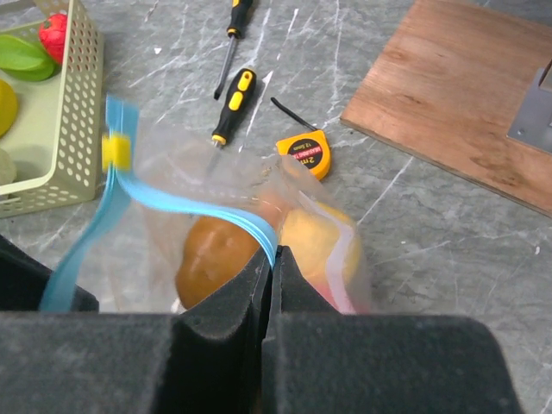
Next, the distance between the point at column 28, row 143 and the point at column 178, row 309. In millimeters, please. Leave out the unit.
327

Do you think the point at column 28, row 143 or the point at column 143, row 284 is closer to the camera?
point at column 143, row 284

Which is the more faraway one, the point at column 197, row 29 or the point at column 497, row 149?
point at column 197, row 29

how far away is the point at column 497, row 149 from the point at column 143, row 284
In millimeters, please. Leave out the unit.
413

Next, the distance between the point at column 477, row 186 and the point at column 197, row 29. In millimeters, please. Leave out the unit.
431

